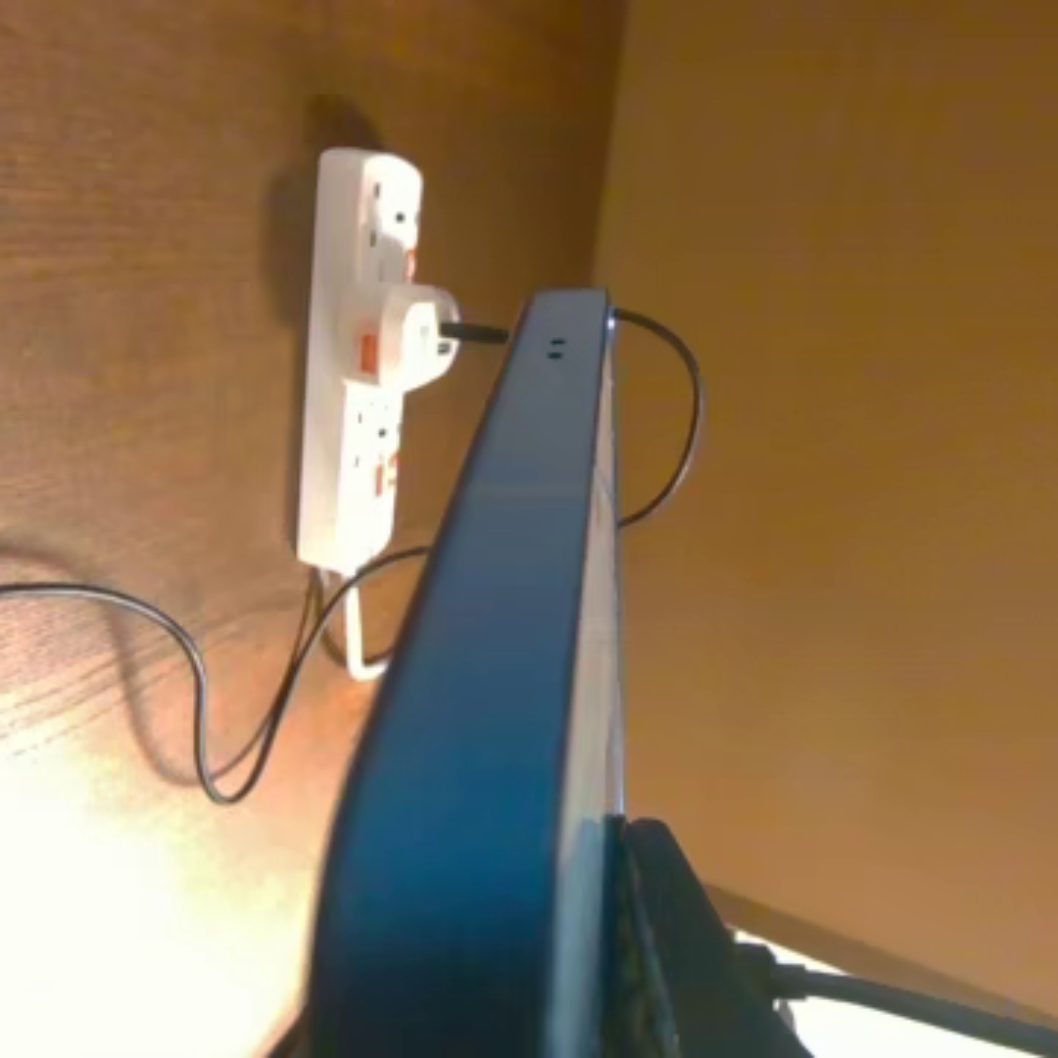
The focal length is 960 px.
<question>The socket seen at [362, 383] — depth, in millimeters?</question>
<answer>446 millimeters</answer>
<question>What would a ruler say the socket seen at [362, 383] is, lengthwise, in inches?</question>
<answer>8.1 inches</answer>
